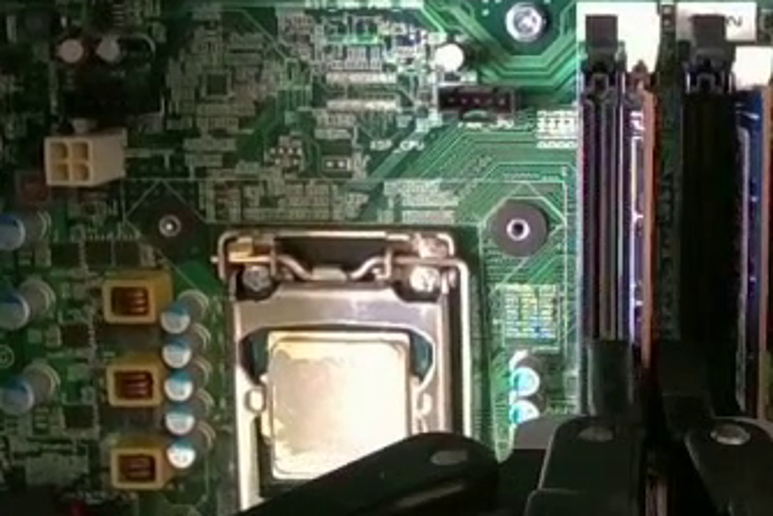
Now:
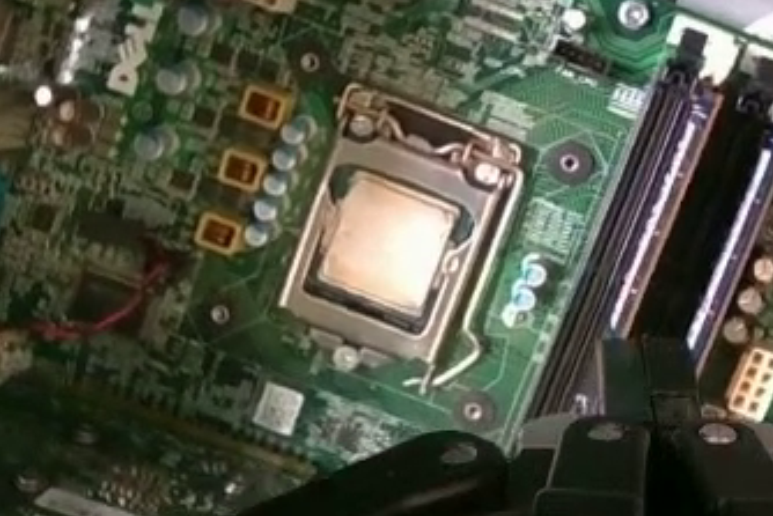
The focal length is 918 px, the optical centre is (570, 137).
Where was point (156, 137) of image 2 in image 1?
[22, 384]
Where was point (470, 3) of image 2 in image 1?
[327, 84]
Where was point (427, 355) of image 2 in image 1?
out of view
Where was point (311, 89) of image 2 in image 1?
[184, 256]
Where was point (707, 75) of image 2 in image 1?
[635, 64]
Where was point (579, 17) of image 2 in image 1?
[455, 52]
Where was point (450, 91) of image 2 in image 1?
[344, 198]
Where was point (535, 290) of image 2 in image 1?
[533, 397]
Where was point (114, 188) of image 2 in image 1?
[5, 456]
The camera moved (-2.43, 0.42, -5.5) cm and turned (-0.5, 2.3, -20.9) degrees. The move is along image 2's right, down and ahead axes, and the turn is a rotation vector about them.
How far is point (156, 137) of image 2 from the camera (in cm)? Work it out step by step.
Match in image 1: (22, 384)
Lens distortion: too large to triangulate
Estimated depth ≈ 24.3 cm
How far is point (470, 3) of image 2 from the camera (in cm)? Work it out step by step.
Match in image 1: (327, 84)
Lens distortion: small
Without the rotation = (327, 84) rotated by (0.5, -2.3, 20.9) degrees = (325, -15)
Shift in x = 325 - 470 = -145 px
Pixels from centre = 325 - 570 = -245 px
Depth = (focal length × move right - pixels from centre × move ahead) / shift = (918 × (-2.43) - (-245) × (-5.5)) / (-145) = (-2230.74 - 1347.5) / (-145) = -3578.24 / (-145) = 24.7 cm
